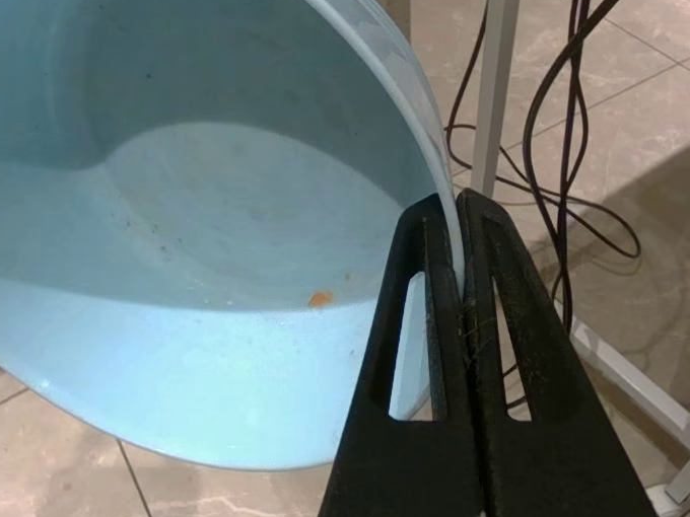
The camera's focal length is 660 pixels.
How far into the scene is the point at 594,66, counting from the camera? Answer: 126.9 centimeters
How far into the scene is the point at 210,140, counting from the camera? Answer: 16.8 centimeters
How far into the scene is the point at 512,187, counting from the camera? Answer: 107.8 centimeters
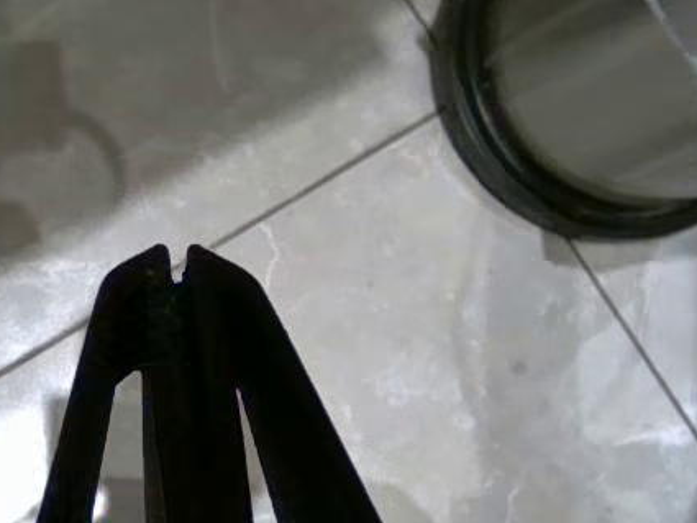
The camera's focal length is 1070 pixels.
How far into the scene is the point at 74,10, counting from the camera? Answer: 69.9 centimeters
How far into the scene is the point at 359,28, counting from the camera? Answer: 73.9 centimeters
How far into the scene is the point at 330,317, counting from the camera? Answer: 69.5 centimeters
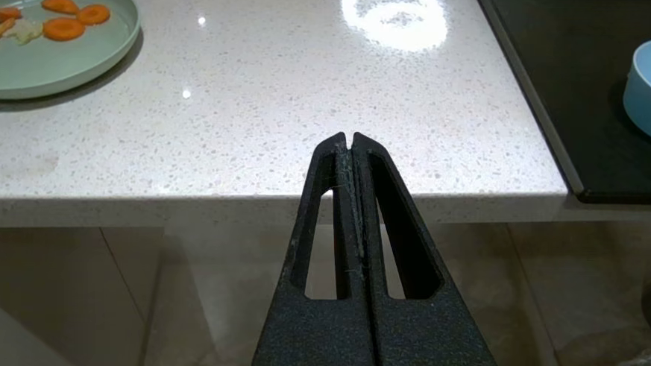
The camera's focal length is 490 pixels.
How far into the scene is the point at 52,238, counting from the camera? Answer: 63.2 centimeters
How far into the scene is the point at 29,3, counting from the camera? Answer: 51.2 centimeters
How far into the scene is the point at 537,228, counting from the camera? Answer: 145.9 centimeters
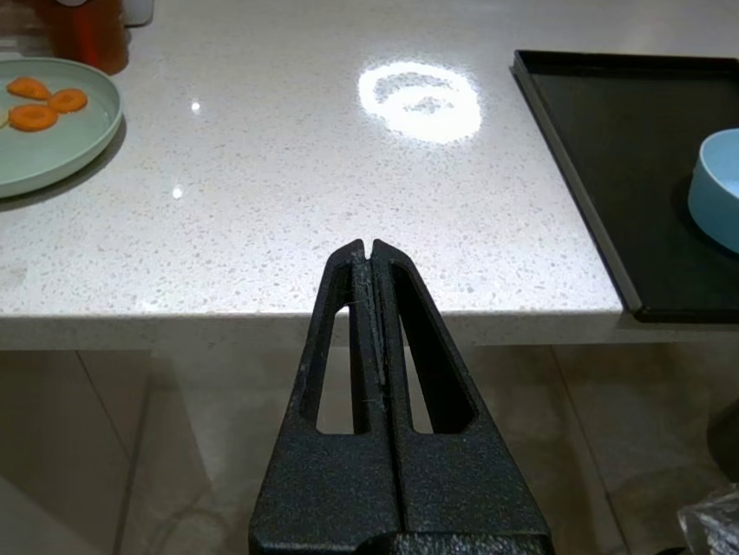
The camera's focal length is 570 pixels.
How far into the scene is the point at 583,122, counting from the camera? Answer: 55.1 centimeters
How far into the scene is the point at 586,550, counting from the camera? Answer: 113.0 centimeters
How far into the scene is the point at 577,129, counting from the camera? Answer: 54.0 centimeters
